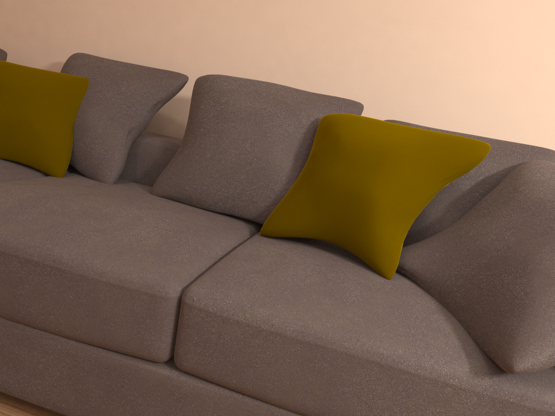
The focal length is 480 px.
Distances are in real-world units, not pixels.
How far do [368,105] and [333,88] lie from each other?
198mm

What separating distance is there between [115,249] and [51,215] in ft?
0.98

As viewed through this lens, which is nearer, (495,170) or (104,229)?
(104,229)

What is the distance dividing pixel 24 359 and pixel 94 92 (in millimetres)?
1278

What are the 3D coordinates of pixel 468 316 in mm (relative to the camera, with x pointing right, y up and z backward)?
(498, -283, -1252)

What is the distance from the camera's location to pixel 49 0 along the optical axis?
2769mm

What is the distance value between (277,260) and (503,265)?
646 mm

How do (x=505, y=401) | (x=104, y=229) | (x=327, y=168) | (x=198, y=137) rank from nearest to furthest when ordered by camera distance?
(x=505, y=401) < (x=104, y=229) < (x=327, y=168) < (x=198, y=137)

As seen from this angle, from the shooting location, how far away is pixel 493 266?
1261mm

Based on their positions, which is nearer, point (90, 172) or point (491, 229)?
point (491, 229)

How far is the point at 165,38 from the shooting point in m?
2.63

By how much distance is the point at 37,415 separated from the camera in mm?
1464

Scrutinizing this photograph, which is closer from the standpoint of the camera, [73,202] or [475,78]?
[73,202]

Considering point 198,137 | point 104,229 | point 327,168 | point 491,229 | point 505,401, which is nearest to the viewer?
point 505,401

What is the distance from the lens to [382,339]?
1148 millimetres

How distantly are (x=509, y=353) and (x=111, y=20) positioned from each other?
8.46ft

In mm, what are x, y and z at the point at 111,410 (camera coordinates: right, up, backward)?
(-468, -574, -1359)

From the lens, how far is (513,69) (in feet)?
7.35

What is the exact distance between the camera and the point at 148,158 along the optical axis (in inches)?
89.9

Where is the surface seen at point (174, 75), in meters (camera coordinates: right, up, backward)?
(-0.49, 0.64, -2.30)

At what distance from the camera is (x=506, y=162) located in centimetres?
167

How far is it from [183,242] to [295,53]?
137 cm

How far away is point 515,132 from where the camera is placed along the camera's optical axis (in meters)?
2.29
